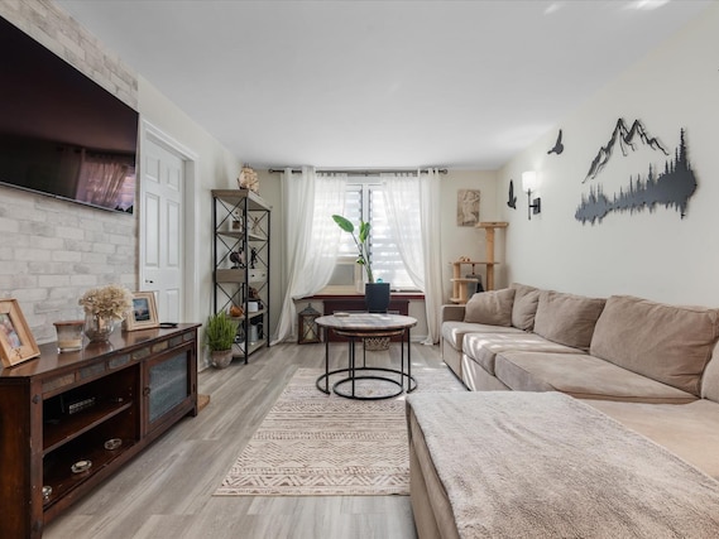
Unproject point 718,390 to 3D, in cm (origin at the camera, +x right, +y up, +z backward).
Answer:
(155, -52, -163)

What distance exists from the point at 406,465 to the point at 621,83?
9.72 feet

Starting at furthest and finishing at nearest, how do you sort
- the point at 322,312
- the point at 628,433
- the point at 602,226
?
1. the point at 322,312
2. the point at 602,226
3. the point at 628,433

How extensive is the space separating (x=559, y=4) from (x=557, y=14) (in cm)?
9

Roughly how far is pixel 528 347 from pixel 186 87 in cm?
324

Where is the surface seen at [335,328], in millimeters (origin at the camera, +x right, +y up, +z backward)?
(-182, -455, -2932)

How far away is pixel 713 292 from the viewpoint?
200 cm

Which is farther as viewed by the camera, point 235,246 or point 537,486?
point 235,246

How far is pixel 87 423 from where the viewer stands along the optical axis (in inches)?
69.5

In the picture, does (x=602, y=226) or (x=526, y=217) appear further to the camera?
(x=526, y=217)

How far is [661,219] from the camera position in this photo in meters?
2.33

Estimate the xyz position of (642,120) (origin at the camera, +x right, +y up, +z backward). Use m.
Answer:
(1.86, 0.98, -2.50)

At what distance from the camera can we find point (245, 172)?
14.1 ft

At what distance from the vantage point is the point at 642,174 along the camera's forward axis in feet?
8.19

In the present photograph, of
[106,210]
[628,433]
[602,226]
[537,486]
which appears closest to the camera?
[537,486]

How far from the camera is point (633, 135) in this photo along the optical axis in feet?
8.45

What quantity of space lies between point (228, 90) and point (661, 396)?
11.1 feet

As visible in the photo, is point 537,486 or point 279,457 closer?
point 537,486

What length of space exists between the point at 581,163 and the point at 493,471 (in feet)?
10.1

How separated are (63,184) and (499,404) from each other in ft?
7.88

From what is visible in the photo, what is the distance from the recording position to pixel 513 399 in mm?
1596

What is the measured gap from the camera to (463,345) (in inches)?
133

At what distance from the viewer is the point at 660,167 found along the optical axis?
235 centimetres
